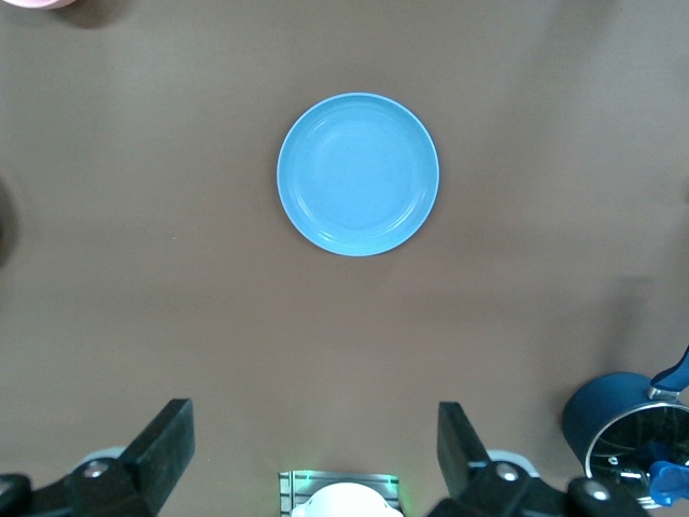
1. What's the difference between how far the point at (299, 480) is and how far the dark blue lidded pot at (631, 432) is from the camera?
approx. 12.6 cm
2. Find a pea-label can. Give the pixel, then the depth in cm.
I can't tell, because I don't see any pea-label can.
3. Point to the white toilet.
I'd need a view that shows the white toilet, and this one doesn't.
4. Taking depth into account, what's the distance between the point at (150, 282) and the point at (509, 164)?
approx. 51.1 cm
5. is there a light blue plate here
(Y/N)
Y
